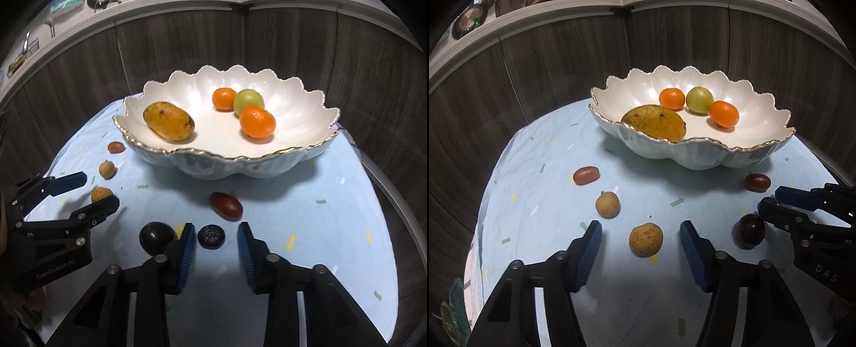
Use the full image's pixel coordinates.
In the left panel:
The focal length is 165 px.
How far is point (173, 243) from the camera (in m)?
0.10
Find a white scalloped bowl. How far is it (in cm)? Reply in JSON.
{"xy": [241, 168], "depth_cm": 11.6}
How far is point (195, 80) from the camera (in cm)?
27.0
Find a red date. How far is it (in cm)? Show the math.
Pixel: (226, 206)
Edge pixels: (209, 197), (242, 215)
Size in the image = √((242 - 209)² + (215 - 197)²) = 38 px
Actual size ≈ 3.4 cm
Depth = focal length × actual size / size in the image = 165 × 3.4 / 38 = 14.8 cm
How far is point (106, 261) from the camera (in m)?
0.12
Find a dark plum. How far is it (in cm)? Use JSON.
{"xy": [156, 237], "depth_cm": 11.3}
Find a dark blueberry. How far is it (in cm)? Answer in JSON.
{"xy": [211, 236], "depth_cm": 12.2}
